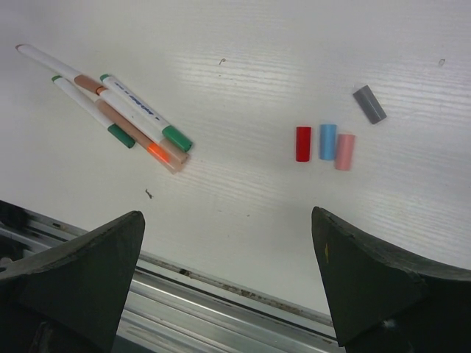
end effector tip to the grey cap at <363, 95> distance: 15.9 cm
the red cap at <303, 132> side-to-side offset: 6.3 cm right
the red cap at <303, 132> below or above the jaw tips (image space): Above
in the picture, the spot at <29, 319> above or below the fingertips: Below
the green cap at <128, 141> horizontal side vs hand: Left
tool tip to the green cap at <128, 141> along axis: 14.7 cm
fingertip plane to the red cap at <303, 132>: 11.1 cm
